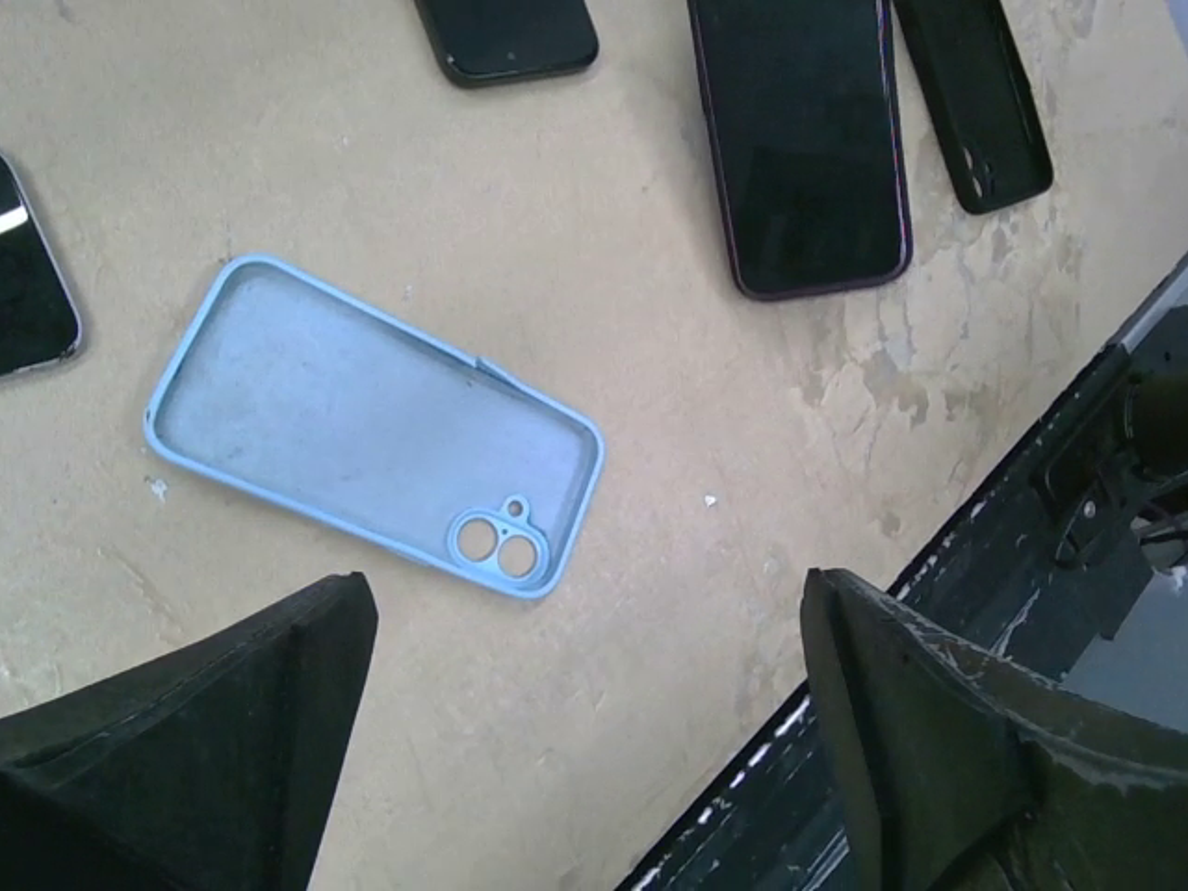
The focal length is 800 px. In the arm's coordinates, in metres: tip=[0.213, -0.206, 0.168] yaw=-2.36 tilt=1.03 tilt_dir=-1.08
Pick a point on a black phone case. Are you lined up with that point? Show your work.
Black phone case: pixel (982, 82)
Where the gripper would land if it went straight down: (415, 572)
Error right in the picture ≈ 0.303 m
Error up in the picture ≈ 0.276 m
Picture right, in the arm's axes = (cos(yaw), sin(yaw)) = (cos(-2.36), sin(-2.36)) = (-0.710, -0.704)
Picture up, in the arm's axes = (-sin(yaw), cos(yaw)) = (0.704, -0.710)
Move = error right · picture right + error up · picture up = 0.303 · (-0.710, -0.704) + 0.276 · (0.704, -0.710) = (-0.021, -0.409) m
Goal = tip + move = (0.213, -0.206) + (-0.021, -0.409) = (0.192, -0.615) m
Distance to move = √((-0.021)² + (-0.409)²) = 0.410 m
Lined up (within 0.02 m)? 0.410 ≥ 0.02, so no
